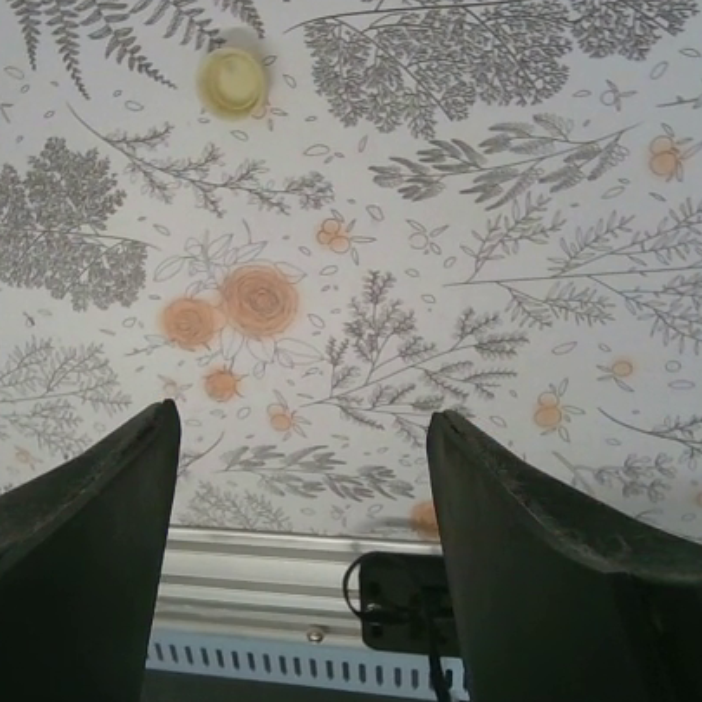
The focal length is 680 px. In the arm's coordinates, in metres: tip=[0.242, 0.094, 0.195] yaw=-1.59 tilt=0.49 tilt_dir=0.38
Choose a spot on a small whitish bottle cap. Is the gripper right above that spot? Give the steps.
Small whitish bottle cap: pixel (231, 75)
Spot straight below the gripper: (388, 212)
Offset right in the picture: about -0.072 m
Offset up in the picture: about 0.059 m
Picture right, in the arm's axes = (cos(yaw), sin(yaw)) = (cos(-1.59), sin(-1.59)) = (-0.019, -1.000)
Picture up, in the arm's axes = (-sin(yaw), cos(yaw)) = (1.000, -0.019)
Move = offset right * picture right + offset up * picture up = -0.072 * (-0.019, -1.000) + 0.059 * (1.000, -0.019) = (0.060, 0.071) m
New position = tip + move = (0.242, 0.094) + (0.060, 0.071) = (0.302, 0.165) m
Length of the move = sqrt(0.060^2 + 0.071^2) = 0.093 m
Lined up (within 0.02 m)? 0.093 >= 0.02, so no
